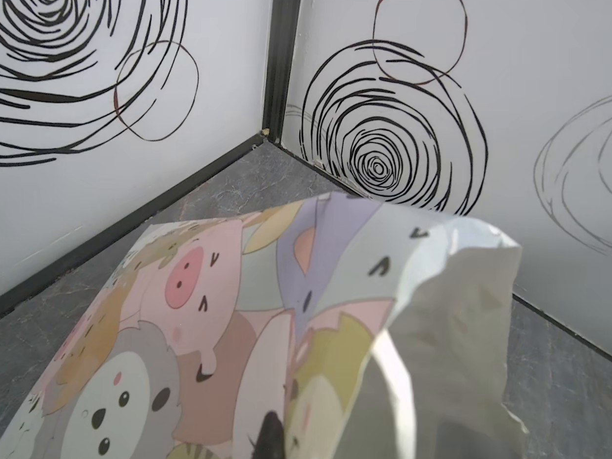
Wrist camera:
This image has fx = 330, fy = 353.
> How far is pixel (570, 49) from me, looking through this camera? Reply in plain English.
Pixel (570, 49) appears at a camera distance of 14.0 inches.
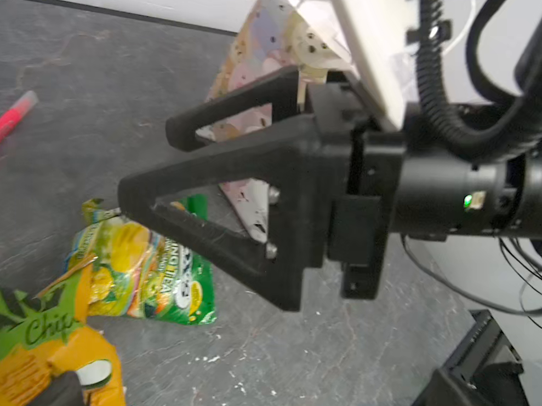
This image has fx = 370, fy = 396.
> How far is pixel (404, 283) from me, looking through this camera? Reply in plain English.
Pixel (404, 283) appears at a camera distance of 26.2 inches.
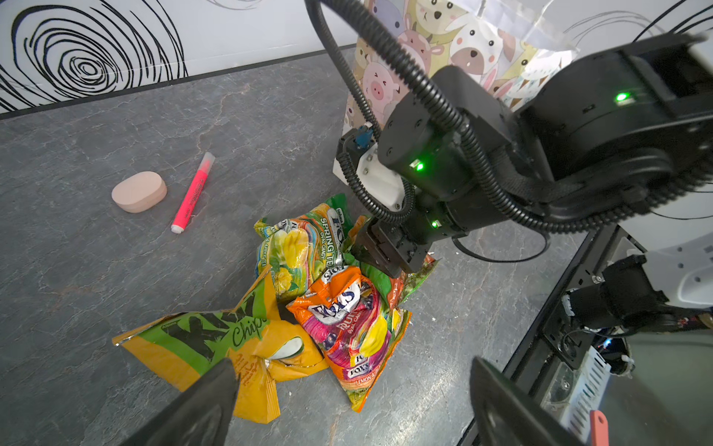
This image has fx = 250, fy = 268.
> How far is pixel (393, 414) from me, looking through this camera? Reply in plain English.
Pixel (393, 414) appears at a camera distance of 12.2 inches.
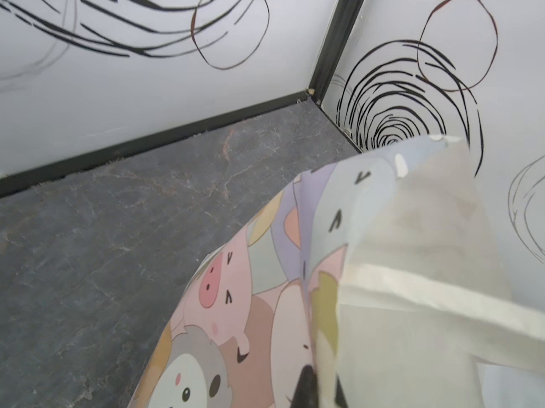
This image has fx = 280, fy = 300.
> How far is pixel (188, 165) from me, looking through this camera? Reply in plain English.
Pixel (188, 165) appears at a camera distance of 17.2 inches.
